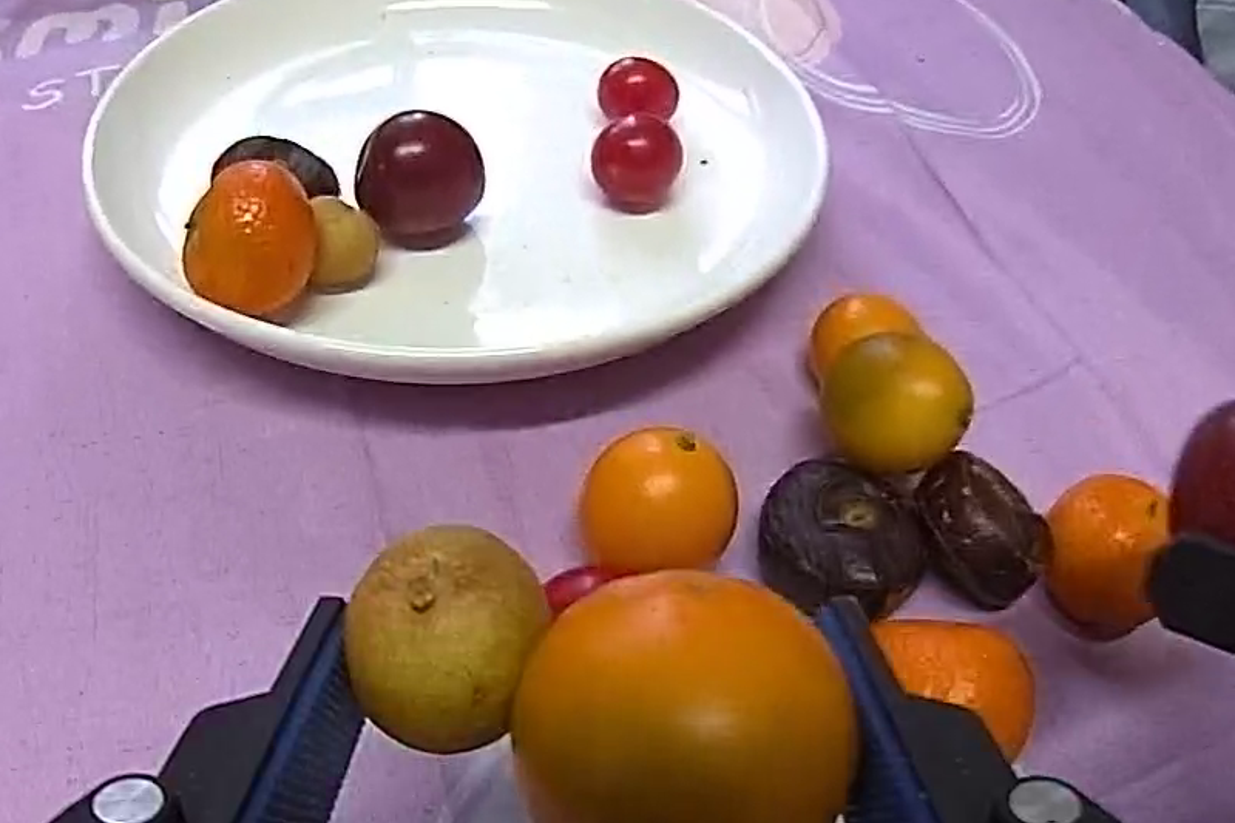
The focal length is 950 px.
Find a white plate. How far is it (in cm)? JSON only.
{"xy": [476, 50], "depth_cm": 38.0}
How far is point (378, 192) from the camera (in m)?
0.278
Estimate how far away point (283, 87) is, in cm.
35.2
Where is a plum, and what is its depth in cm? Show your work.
Position in the image: (422, 176)
Edges: (419, 110), (419, 249)
Apparent size = 249 - 110 = 139 px
Physical size ≈ 4.3 cm
Depth = focal length × physical size / apparent size = 950 × 4.3 / 139 = 29.4 cm
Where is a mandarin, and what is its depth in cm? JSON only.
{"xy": [247, 238], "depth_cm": 24.2}
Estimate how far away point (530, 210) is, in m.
0.315
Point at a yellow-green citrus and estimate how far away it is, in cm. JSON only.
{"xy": [445, 636], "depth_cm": 10.1}
